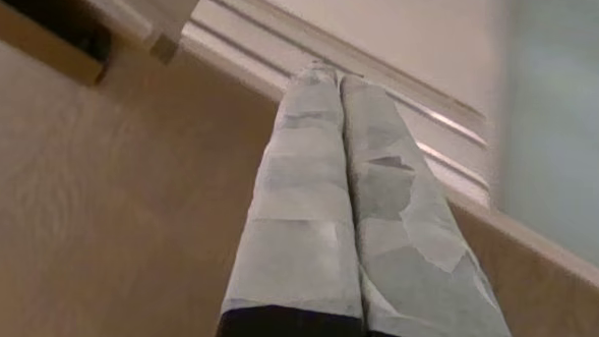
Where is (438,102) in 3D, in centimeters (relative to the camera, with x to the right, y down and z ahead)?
(17.4, -8.3, 81.9)

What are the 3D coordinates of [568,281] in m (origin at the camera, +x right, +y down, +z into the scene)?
(0.328, 0.137, 0.816)

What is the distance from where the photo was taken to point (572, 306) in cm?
81.0

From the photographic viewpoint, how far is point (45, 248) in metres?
1.013

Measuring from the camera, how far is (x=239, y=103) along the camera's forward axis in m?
0.976

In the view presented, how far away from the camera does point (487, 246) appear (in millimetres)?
834

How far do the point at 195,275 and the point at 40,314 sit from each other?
26.1 cm

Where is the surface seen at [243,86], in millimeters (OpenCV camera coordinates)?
(-85, -125, 978)

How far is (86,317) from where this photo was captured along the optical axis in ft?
3.187

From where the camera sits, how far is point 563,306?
2.665 feet

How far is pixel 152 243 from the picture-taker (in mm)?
967

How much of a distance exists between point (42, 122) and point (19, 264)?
0.230 metres

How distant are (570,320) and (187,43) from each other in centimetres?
63.7

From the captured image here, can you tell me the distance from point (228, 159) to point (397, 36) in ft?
0.999

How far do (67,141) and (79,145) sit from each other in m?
0.025

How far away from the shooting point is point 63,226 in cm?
101.2

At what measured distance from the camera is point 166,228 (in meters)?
0.966

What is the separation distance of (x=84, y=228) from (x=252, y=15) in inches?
16.39
